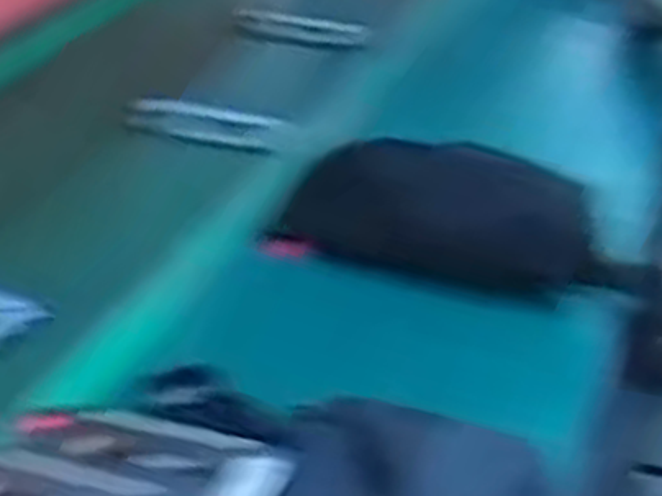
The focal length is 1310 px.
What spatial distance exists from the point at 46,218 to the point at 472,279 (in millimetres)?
460

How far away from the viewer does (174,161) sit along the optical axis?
133.8cm

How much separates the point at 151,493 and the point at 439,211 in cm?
45.4

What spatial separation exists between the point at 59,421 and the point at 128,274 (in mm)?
569

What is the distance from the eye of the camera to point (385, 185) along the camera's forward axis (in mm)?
1055

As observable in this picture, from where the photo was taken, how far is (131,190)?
132.7 cm

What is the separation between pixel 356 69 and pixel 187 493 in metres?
1.096

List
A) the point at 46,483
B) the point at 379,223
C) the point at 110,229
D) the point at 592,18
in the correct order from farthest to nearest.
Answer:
1. the point at 592,18
2. the point at 110,229
3. the point at 379,223
4. the point at 46,483

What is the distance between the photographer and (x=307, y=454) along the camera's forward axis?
29.11 inches

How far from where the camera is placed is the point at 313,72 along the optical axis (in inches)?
67.01

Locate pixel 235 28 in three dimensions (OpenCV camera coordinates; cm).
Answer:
(-11.8, -26.9, 163.0)

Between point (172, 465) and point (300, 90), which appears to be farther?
point (300, 90)

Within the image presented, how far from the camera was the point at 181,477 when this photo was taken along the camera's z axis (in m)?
0.715

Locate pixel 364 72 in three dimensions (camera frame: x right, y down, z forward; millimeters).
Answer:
(43, -228, 1734)

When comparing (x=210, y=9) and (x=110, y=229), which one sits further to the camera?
(x=210, y=9)

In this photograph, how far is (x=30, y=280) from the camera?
1.296 meters

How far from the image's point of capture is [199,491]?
70.0 cm

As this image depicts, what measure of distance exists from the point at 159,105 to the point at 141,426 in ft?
2.248

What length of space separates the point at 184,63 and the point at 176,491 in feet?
3.058

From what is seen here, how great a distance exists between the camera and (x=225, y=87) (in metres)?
1.627

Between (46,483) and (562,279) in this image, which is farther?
(562,279)

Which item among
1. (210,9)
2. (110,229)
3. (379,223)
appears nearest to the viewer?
(379,223)

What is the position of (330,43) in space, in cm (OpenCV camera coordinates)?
(-0.2, -26.3, 170.8)
